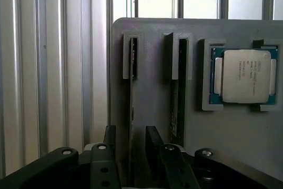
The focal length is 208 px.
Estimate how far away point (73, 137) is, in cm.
18.7
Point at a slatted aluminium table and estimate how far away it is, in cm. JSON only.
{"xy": [51, 49], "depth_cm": 18.4}
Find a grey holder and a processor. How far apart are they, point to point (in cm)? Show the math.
Grey holder: pixel (154, 97), depth: about 17.7 cm
Processor: pixel (244, 75), depth: about 16.1 cm
Offset across the image: about 7.0 cm
Depth offset = 17.7 - 16.1 = 1.6 cm
Straight-line distance = sqrt(offset across the image^2 + depth offset^2) = sqrt(7.0^2 + 1.6^2) = 7.2 cm
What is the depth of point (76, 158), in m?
0.10
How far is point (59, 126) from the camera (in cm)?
18.7
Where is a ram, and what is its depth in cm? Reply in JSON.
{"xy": [132, 102], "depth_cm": 16.5}
